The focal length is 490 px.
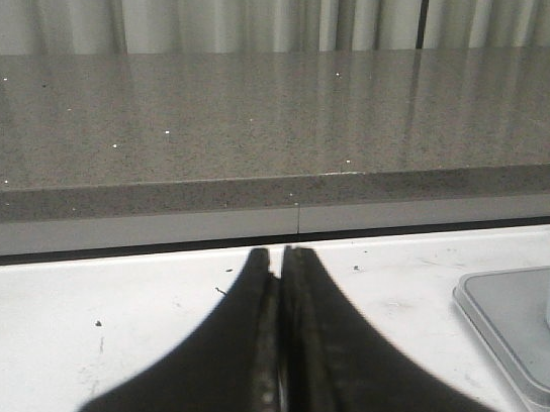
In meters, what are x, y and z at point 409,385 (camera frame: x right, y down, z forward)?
(0.018, 0.023, 0.067)

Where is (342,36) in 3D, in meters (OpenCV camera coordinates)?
(0.161, -0.406, 1.163)

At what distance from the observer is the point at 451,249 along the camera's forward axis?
610 mm

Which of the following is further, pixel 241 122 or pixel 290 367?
pixel 241 122

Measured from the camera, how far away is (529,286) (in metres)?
0.492

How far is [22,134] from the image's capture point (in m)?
0.683

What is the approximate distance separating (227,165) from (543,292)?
362 millimetres

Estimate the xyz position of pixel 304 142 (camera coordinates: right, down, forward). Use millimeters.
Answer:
(40, -85, 663)

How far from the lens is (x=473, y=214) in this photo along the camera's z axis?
2.105 feet

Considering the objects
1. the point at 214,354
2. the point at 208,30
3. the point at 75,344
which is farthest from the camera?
the point at 208,30

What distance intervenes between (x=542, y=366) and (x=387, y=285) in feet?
0.581

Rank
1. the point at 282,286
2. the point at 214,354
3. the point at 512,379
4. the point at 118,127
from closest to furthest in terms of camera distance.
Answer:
1. the point at 214,354
2. the point at 282,286
3. the point at 512,379
4. the point at 118,127

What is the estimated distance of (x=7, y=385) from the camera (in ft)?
1.453

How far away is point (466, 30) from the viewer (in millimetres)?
1170

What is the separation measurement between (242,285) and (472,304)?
424mm

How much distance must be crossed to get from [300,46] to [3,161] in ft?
2.461

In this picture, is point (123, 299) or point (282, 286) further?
point (123, 299)

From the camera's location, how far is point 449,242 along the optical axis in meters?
0.625

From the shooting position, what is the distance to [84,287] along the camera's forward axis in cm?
55.5

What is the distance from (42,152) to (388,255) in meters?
0.450

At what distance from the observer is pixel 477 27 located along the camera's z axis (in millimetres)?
1150

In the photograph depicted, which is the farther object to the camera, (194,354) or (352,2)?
(352,2)

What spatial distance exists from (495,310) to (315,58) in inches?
29.97
